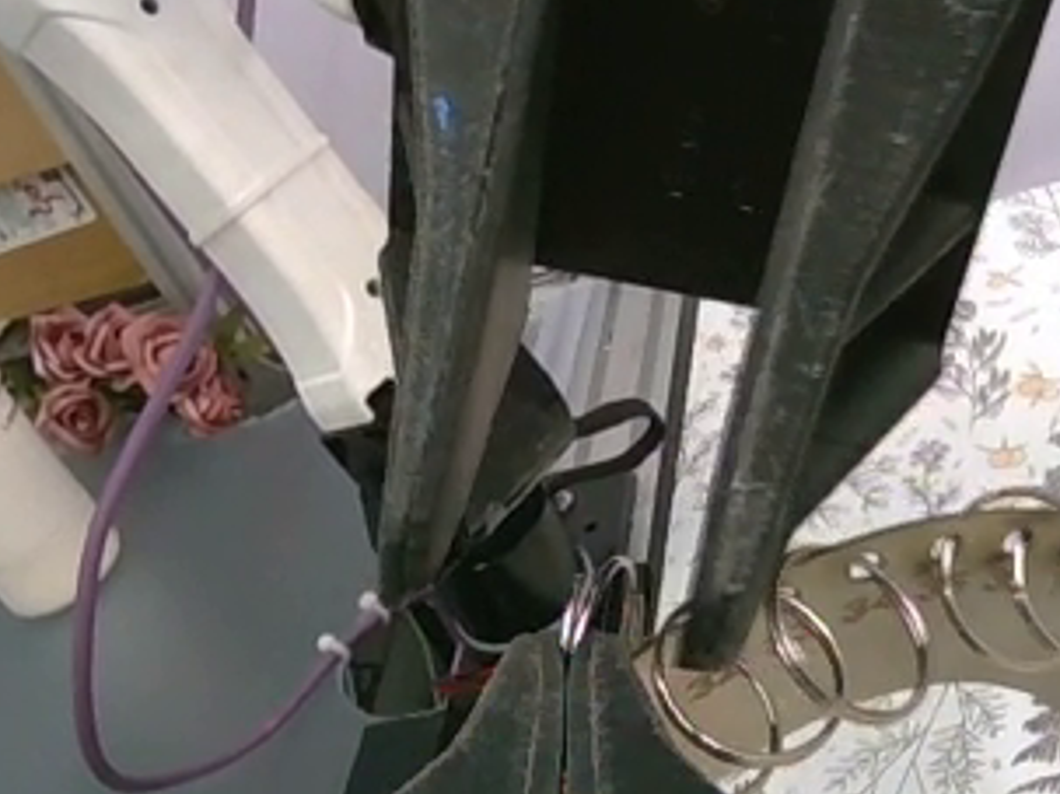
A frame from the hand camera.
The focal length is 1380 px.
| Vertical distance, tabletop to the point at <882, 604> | 0.27 m |
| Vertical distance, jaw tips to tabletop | 0.29 m |
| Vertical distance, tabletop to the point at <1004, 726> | 0.00 m |
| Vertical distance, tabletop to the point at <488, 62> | 0.34 m |
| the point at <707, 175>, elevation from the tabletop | 0.30 m |
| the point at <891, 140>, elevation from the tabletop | 0.32 m |
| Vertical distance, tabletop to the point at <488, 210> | 0.33 m |
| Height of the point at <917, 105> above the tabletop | 0.32 m |
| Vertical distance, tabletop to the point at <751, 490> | 0.30 m |
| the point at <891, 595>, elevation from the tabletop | 0.27 m |
